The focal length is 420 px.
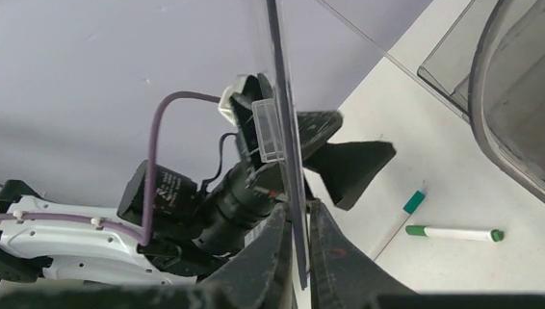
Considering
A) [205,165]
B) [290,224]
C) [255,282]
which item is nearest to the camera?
[255,282]

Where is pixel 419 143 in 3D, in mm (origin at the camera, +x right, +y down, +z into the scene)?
(206, -15, 566)

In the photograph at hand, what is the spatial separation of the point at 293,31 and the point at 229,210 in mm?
458

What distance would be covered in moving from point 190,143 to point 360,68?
1.231 feet

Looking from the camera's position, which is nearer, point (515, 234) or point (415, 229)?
point (515, 234)

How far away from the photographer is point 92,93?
2.562 feet

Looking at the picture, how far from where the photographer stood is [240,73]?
0.782m

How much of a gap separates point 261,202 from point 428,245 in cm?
23.8

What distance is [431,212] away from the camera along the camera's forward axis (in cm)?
49.3

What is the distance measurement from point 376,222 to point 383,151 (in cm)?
24.0

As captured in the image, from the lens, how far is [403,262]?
0.494 m

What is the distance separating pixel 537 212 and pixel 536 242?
3.0cm

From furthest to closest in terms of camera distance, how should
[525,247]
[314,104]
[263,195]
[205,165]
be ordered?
[205,165] → [314,104] → [525,247] → [263,195]

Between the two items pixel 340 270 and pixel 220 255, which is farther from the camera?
pixel 220 255

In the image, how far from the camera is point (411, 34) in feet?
2.309

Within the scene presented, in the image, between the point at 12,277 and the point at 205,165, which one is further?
the point at 205,165

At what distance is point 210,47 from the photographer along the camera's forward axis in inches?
29.36

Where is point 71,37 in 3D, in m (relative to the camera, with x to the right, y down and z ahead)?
(-0.330, -0.194, 0.716)

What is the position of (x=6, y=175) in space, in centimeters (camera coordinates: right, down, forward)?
(-53.0, 4.3, 87.2)

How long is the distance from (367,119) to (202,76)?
0.311m

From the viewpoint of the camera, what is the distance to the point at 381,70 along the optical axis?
0.726m

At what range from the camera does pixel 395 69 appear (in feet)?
2.274

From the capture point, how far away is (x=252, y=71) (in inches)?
30.77
